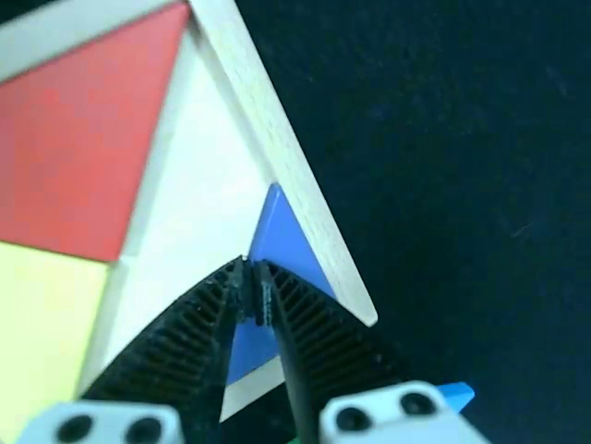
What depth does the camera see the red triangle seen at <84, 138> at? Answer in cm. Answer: 10.8 cm.
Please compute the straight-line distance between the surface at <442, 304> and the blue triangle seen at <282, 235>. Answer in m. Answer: 0.068 m.
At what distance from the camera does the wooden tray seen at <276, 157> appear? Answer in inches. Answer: 4.8 in.
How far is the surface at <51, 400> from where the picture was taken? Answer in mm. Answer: 122 mm.
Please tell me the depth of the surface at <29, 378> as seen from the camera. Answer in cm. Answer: 11.9 cm.
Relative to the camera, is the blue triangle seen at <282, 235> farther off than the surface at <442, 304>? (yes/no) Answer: No.
